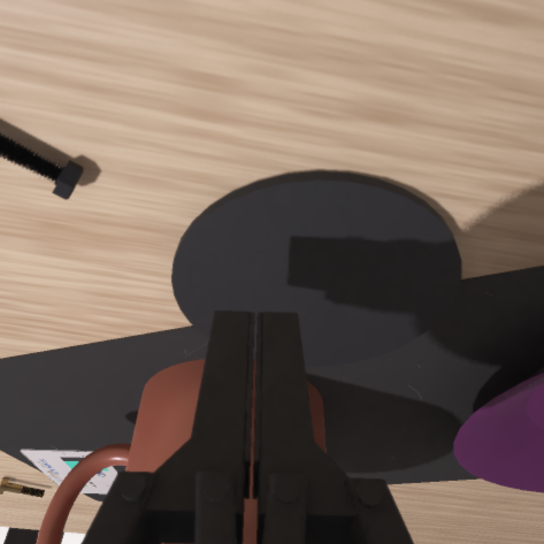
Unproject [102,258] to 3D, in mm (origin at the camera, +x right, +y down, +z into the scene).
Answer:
(-58, -5, 158)

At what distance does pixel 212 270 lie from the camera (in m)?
0.154

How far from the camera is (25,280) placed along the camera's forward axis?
0.167 metres

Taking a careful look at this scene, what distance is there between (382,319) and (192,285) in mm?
70

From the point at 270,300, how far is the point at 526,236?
0.274ft

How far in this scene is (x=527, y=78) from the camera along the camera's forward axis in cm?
11.0

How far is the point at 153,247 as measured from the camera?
6.04 inches

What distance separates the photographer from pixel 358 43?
10.4 centimetres

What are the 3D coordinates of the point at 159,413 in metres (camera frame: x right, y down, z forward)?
(-0.048, 0.060, 0.195)

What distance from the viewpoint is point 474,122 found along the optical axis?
4.65 inches

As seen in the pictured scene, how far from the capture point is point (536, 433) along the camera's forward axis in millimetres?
238

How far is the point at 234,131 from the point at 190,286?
6.0cm

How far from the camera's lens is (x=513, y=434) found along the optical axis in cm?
23.2

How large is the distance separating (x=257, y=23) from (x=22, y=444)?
28.8 cm

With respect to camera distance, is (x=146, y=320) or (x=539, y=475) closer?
(x=146, y=320)

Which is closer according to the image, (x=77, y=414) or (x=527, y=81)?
(x=527, y=81)
